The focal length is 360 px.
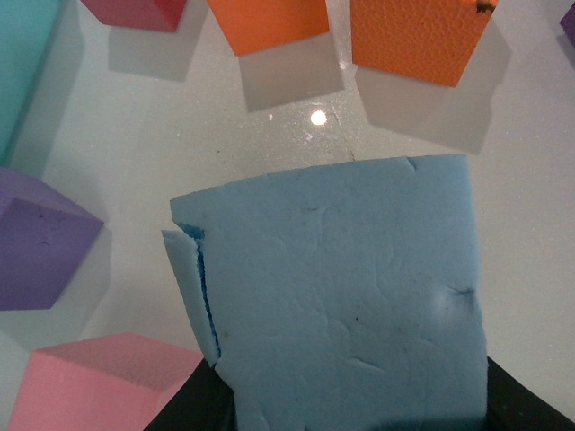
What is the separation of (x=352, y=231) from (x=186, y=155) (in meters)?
0.181

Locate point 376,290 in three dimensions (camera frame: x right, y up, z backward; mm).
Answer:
(16, -13, -66)

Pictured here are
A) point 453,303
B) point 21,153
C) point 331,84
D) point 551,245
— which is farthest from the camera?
point 21,153

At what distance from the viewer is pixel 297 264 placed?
6.7 centimetres

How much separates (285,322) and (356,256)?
1.8cm

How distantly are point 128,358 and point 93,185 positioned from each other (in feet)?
0.418

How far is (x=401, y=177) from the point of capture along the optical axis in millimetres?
68

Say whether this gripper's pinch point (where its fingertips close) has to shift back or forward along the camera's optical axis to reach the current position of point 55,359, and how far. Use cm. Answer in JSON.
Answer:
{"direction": "forward", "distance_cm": 4.1}

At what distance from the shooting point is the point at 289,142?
214mm

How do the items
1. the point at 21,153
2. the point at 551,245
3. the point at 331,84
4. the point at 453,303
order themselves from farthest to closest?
the point at 21,153, the point at 331,84, the point at 551,245, the point at 453,303

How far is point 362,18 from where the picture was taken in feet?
0.558

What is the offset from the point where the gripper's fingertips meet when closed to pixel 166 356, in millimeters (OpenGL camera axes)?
(-67, -44, -73)

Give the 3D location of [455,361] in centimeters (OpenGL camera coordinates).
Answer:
(3.0, -2.5, -6.3)

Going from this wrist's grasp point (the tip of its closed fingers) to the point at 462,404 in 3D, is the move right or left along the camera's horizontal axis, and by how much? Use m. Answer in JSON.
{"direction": "right", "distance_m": 0.023}

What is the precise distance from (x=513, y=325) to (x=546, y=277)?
0.097ft

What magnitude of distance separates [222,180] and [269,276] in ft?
0.518

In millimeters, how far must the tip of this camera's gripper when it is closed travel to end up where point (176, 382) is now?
79

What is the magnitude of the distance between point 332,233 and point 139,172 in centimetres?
19.6

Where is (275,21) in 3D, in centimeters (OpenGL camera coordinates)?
(-0.7, 11.3, -20.3)

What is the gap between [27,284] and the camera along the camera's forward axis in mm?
195

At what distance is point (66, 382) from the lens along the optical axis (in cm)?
13.9

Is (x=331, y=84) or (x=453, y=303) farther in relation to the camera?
(x=331, y=84)

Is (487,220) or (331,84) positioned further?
(331,84)

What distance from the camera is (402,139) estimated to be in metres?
0.201

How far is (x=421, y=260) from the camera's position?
66mm

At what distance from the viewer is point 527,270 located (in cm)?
18.0
